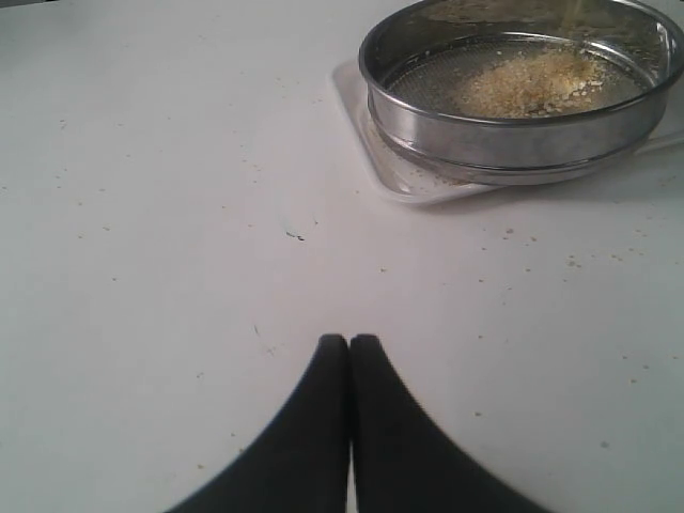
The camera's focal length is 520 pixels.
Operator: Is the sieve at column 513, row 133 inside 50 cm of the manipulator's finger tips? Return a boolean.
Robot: true
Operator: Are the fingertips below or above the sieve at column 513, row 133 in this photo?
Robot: below
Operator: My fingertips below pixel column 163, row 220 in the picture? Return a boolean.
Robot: true
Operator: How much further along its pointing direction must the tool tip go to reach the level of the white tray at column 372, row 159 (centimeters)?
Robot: ~26.0 cm
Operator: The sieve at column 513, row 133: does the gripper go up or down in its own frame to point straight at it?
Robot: up
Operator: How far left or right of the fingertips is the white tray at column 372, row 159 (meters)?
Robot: right: 0.021 m
